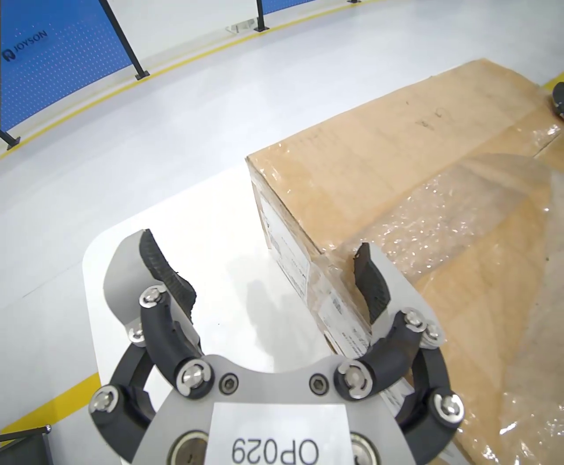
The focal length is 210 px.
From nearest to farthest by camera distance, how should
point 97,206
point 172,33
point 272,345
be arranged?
point 272,345, point 97,206, point 172,33

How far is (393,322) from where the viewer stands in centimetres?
7.9

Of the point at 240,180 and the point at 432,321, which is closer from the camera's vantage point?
the point at 432,321

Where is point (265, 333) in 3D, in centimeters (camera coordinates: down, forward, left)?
(11.4, 25.1, 0.9)

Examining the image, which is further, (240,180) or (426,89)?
(240,180)

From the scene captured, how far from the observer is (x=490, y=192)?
125mm

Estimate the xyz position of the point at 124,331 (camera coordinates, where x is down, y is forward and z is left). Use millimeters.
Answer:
(120, 262, 192)

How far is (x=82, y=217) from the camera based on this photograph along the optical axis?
118.4 cm

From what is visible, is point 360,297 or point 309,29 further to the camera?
point 309,29

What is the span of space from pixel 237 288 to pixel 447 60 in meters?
2.70

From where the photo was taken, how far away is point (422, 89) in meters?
0.17

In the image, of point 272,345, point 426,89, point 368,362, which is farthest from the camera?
point 272,345

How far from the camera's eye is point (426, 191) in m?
0.13

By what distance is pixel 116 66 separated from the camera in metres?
1.85

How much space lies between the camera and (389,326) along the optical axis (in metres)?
0.08

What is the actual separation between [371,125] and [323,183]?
0.228 feet

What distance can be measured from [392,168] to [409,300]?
0.306 ft

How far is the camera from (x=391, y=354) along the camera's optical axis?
0.07m

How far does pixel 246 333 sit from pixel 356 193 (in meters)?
0.21

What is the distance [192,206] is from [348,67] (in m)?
2.12

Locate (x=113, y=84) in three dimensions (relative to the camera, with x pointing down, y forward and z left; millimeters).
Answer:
(-1529, 1950, 1595)

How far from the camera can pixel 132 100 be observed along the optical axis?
1780 millimetres

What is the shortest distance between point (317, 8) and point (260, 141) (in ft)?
8.35
